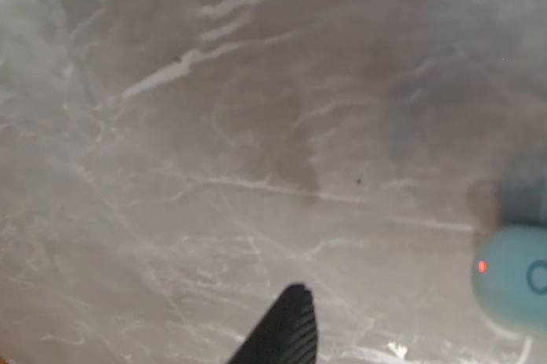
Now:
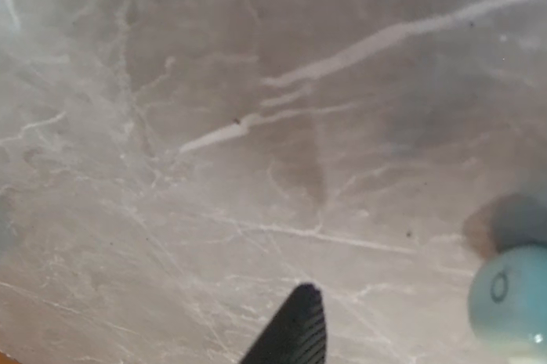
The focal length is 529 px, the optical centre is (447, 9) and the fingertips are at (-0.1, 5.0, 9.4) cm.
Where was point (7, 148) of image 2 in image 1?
out of view
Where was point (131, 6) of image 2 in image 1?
out of view
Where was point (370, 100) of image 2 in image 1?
[311, 27]
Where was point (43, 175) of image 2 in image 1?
out of view
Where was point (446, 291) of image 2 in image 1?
[400, 244]
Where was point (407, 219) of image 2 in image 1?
[356, 164]
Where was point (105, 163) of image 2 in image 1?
[48, 115]
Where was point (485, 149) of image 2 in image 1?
[431, 79]
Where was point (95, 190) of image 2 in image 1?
[41, 147]
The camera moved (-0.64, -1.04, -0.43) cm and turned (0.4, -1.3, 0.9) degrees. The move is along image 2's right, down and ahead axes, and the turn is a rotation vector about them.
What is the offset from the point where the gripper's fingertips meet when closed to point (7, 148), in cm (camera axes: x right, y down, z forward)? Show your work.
In image 1: out of view, so can't triangulate
Estimated depth ≈ 15.4 cm
Right of the camera ≈ -12.8 cm
Down from the camera ≈ 3.8 cm
From the fingertips = (right, down, depth) − fingertips = (-12.8, 3.8, 15.4) − (-0.1, 5.0, 9.4) = (-12.7, -1.2, 6.0) cm
If I closed now, would that point be between the fingertips? no
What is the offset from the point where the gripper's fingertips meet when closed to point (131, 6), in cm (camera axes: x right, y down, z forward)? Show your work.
In image 1: out of view, so can't triangulate
Estimated depth ≈ 9.3 cm
Right of the camera = (x − centre x) × depth / focal length = (131 − 447) × 9.3 / 529 = -5.6 cm
Down from the camera = (y − centre y) × depth / focal length = (6 − 9) × 9.3 / 529 = -0.1 cm
From the fingertips = (right, down, depth) − fingertips = (-5.6, -0.1, 9.3) − (-0.1, 5.0, 9.4) = (-5.5, -5.1, -0.1) cm
If I closed now, would that point be between the fingertips? no
